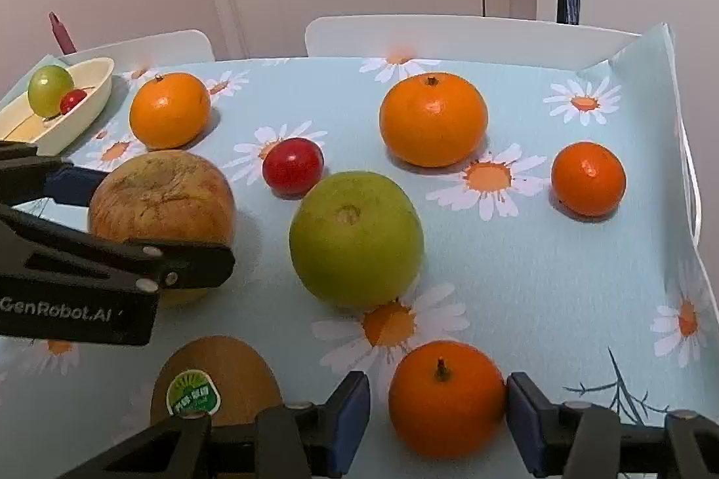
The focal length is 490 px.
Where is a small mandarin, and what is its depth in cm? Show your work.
Pixel: (588, 177)
Edges: (588, 141), (588, 220)
Size in the image = 220 - 141 = 79 px
True size: about 3.7 cm
Depth = focal length * true size / size in the image = 490 * 3.7 / 79 = 22.9 cm
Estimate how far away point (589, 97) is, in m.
0.300
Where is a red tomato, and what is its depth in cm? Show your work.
Pixel: (293, 166)
Edges: (268, 186), (319, 147)
Size in the image = sqrt((319 - 268)^2 + (186 - 147)^2) = 64 px
True size: about 3.3 cm
Depth = focal length * true size / size in the image = 490 * 3.3 / 64 = 25.3 cm
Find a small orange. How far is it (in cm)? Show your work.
Pixel: (445, 399)
Edges: (442, 459), (450, 340)
Size in the image = sqrt((450 - 442)^2 + (459 - 340)^2) = 119 px
True size: about 3.4 cm
Depth = focal length * true size / size in the image = 490 * 3.4 / 119 = 14.0 cm
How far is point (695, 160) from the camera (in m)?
0.431
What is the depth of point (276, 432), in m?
0.083
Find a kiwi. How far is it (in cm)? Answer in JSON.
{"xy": [218, 383], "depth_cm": 14.1}
